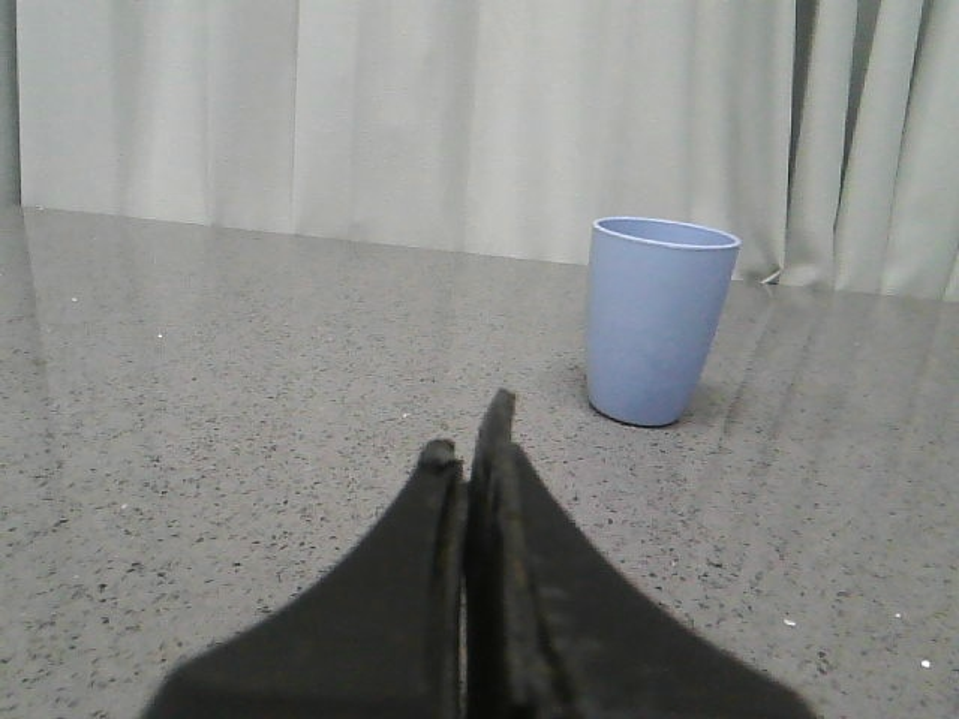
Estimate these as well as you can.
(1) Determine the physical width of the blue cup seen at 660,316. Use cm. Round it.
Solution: Maybe 7 centimetres.
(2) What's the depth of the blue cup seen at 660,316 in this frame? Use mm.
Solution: It's 378 millimetres away.
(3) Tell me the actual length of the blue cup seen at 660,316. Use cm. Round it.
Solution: It measures roughly 12 centimetres.
